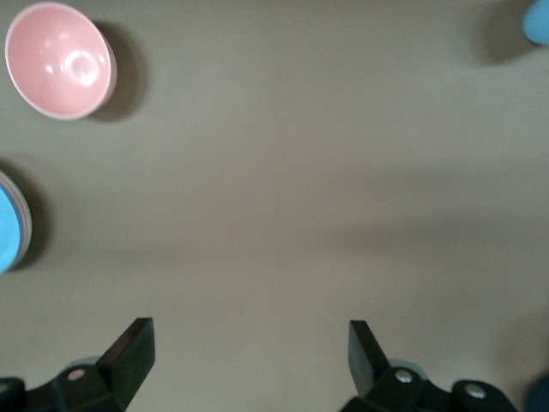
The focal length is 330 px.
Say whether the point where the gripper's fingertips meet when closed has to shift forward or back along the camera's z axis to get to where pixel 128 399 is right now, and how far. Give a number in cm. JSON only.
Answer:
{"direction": "back", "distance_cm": 4.1}

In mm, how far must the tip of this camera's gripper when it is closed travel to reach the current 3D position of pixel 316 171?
360

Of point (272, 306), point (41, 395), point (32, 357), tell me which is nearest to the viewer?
point (41, 395)

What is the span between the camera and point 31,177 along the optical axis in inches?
20.39

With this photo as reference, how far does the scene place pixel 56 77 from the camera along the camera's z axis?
46.9 centimetres

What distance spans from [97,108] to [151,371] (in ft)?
1.493

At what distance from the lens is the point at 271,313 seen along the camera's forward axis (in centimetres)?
55.7

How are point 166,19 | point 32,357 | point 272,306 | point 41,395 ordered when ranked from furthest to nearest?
point 32,357, point 272,306, point 166,19, point 41,395

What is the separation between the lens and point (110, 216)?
20.82 inches

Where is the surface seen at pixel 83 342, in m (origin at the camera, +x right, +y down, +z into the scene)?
(-0.344, 0.240, 0.586)

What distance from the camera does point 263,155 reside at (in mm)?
496

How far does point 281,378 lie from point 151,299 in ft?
0.883

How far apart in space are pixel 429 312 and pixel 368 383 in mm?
494

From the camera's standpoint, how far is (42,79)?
0.462 m

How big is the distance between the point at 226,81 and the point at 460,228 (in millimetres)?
417

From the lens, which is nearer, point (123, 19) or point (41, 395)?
point (41, 395)

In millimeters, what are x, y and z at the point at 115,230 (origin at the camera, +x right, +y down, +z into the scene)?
(-261, 37, 534)

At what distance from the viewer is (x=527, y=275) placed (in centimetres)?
52.6

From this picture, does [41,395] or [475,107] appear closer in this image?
[41,395]

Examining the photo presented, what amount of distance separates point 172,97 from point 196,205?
0.164 m

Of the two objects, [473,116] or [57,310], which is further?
[57,310]

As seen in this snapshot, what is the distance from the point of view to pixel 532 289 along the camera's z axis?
532 mm

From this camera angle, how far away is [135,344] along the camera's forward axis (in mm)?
130

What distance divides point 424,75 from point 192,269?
45.5 cm

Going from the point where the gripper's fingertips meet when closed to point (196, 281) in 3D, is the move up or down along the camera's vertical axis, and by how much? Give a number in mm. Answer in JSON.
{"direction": "down", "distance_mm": 64}

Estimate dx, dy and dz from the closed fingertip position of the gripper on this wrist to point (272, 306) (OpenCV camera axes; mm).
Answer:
(4, 106, 390)

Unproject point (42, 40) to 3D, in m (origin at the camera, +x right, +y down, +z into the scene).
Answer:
(-0.322, -0.229, 0.452)
